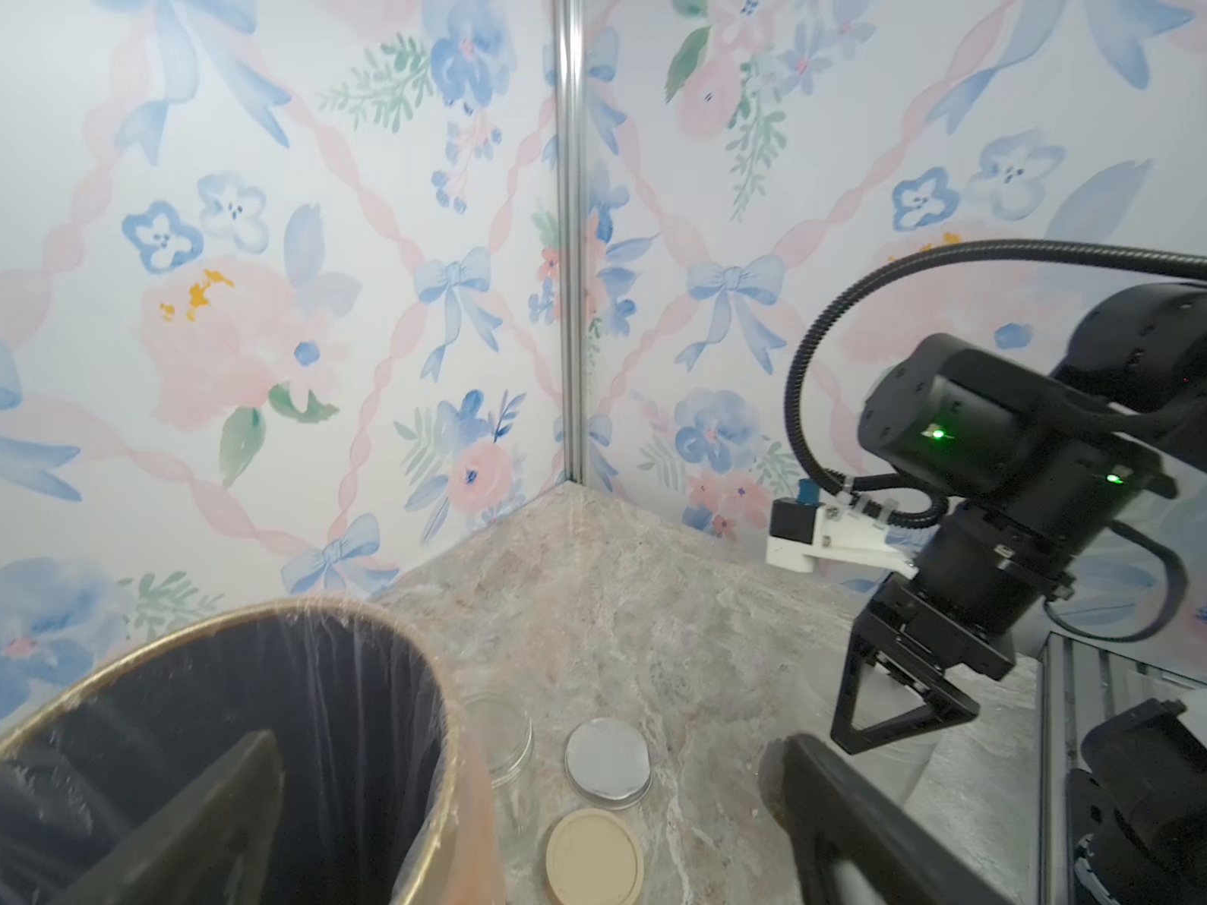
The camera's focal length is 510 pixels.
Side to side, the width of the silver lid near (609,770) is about 0.080 m.
